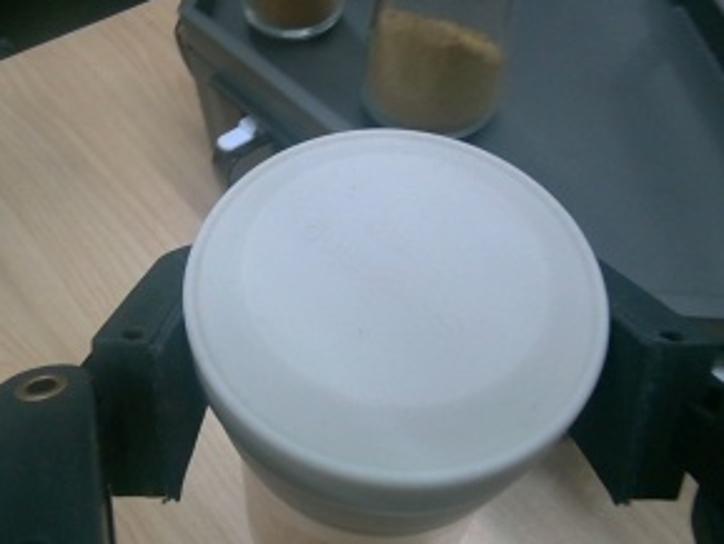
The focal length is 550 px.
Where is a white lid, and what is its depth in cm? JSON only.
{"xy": [397, 314], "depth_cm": 7.4}
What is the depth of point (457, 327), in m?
0.073
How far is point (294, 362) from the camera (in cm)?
7.0
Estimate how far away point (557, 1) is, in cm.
37.6
